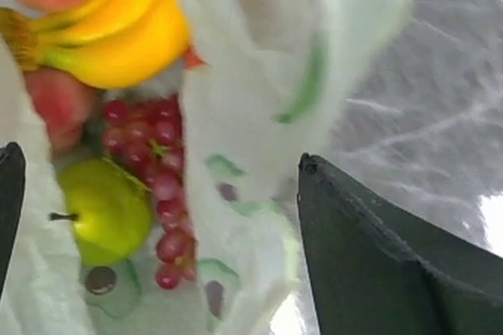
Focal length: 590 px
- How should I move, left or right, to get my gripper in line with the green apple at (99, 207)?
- Going by the photo, left.
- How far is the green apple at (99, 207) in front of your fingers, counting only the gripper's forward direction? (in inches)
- 3.8 in along the approach axis.
